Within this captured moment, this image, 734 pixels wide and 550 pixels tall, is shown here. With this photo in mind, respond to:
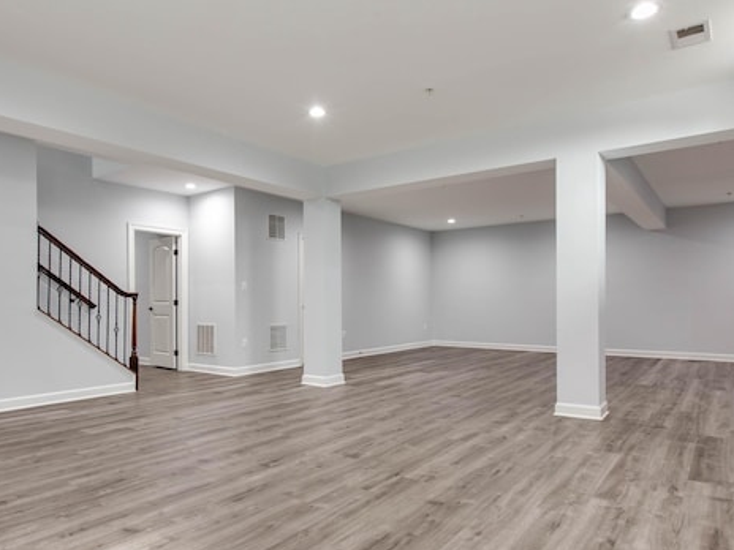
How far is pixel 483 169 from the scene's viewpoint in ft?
16.8

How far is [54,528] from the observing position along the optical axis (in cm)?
221

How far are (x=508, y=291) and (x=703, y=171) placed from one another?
4.70 meters

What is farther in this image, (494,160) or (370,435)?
(494,160)

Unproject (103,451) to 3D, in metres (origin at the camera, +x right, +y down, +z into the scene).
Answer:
(-1.87, 1.25, 3.42)

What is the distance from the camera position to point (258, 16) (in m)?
2.98

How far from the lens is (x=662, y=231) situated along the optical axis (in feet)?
30.9

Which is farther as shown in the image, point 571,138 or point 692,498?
point 571,138

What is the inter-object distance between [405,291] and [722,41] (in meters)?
7.96

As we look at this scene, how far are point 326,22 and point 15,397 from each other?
178 inches

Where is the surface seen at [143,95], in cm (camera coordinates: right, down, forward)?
(-182, -145, 407)

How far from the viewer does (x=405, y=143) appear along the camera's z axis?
214 inches

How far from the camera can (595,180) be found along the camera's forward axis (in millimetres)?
4549

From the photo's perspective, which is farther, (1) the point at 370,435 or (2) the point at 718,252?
(2) the point at 718,252

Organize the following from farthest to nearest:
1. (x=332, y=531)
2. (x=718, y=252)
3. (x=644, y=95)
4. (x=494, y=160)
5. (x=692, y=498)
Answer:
(x=718, y=252) → (x=494, y=160) → (x=644, y=95) → (x=692, y=498) → (x=332, y=531)

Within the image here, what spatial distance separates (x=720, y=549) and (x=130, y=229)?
703 centimetres

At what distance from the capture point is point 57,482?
2.80 metres

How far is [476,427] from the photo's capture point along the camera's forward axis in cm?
421

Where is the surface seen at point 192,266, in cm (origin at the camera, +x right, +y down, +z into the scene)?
(-272, -13, 770)

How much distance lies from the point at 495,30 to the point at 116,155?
3.28m

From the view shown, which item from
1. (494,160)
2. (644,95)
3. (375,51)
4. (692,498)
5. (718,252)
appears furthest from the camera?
(718,252)

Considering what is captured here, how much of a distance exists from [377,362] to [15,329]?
17.8 feet

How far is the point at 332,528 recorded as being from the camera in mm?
2246
